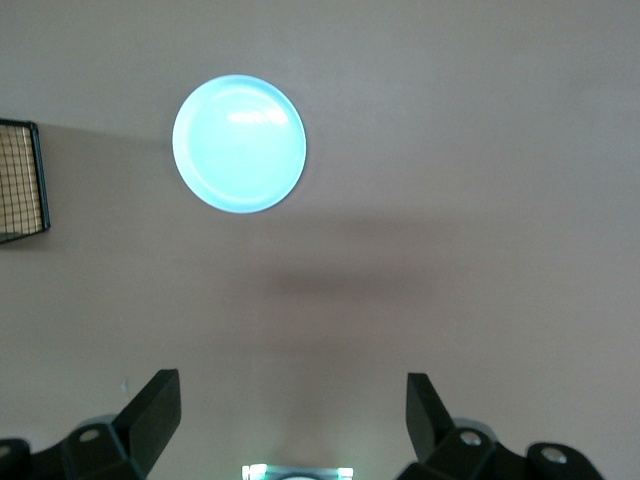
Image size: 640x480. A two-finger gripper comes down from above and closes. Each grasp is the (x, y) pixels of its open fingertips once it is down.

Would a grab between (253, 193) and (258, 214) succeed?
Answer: Yes

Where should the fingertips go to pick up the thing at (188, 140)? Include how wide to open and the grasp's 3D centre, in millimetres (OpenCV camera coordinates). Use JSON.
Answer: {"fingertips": [[229, 60], [230, 108]], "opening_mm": 62, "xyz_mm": [-127, -215, 530]}

